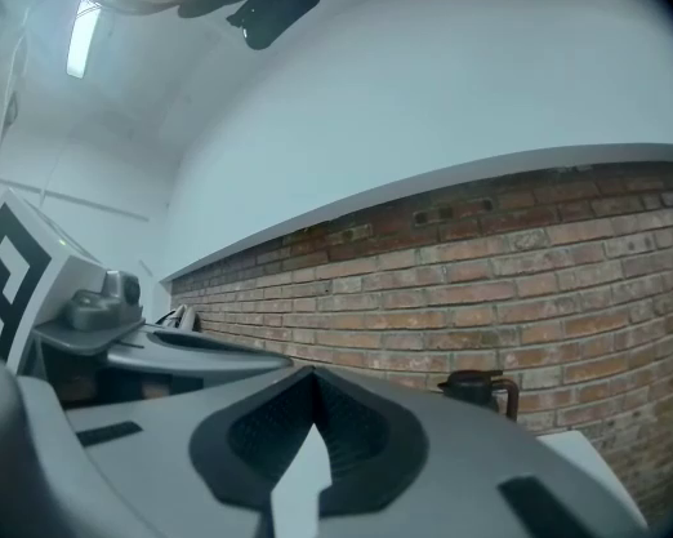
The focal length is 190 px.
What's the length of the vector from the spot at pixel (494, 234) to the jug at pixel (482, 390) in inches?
The distance is about 14.9 inches.

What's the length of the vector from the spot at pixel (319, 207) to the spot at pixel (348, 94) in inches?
The distance is about 18.4 inches.

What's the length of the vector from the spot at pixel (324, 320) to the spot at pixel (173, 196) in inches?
The distance is about 88.2 inches.

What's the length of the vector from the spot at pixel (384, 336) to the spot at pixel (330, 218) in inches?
The distance is about 16.3 inches.

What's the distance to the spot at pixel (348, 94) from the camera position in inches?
About 23.1 inches.

